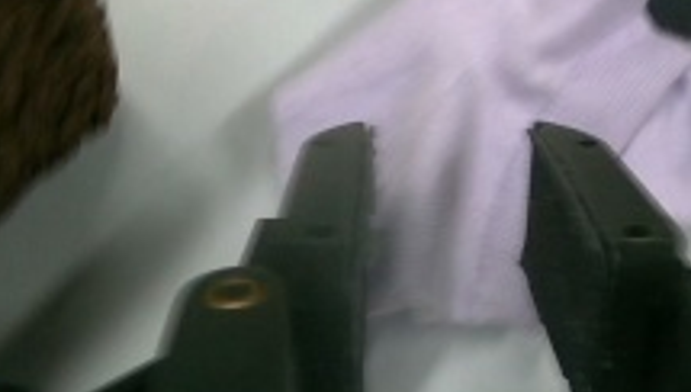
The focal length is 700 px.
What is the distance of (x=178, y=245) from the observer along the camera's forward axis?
0.434ft

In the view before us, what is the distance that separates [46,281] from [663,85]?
0.117 meters

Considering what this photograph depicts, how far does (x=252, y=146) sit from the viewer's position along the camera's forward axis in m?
0.142

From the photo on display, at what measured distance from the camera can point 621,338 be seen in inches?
2.74

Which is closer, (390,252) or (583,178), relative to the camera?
(583,178)

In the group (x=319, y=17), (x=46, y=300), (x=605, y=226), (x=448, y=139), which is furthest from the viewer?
(x=319, y=17)

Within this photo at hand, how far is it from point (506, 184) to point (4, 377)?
0.087 meters

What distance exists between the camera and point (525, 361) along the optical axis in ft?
0.425

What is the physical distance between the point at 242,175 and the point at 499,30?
0.058 meters

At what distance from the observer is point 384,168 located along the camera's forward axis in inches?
4.23

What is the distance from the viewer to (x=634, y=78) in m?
0.123

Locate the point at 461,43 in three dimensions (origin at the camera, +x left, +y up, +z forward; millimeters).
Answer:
(-18, 24, 109)

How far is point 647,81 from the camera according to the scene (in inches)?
4.88

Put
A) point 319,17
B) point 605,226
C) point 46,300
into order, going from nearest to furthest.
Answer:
1. point 605,226
2. point 46,300
3. point 319,17

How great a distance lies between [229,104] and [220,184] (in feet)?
0.061

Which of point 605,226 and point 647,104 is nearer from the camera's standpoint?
point 605,226

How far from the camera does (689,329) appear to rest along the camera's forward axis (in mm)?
63

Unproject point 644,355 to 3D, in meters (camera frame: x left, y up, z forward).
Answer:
(-0.030, -0.016, 0.070)

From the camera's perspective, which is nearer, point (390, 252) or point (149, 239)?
point (390, 252)

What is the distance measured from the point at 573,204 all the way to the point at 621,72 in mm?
55

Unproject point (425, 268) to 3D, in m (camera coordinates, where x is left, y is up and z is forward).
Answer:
(-0.013, -0.011, 0.111)

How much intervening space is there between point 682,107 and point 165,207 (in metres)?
0.101

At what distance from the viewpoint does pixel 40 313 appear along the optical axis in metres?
0.124
